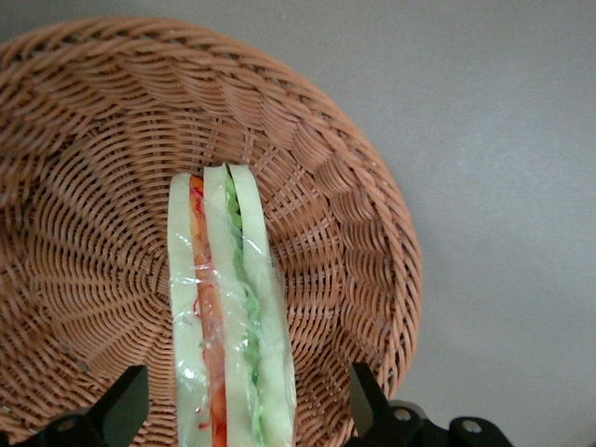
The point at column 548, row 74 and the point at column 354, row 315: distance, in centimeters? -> Approx. 18.6 centimeters.
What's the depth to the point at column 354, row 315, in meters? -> Approx. 0.236 meters.
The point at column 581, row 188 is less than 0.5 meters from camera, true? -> Yep.
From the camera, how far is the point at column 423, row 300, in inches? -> Approx. 10.2 inches.
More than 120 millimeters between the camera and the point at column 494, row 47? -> Yep.
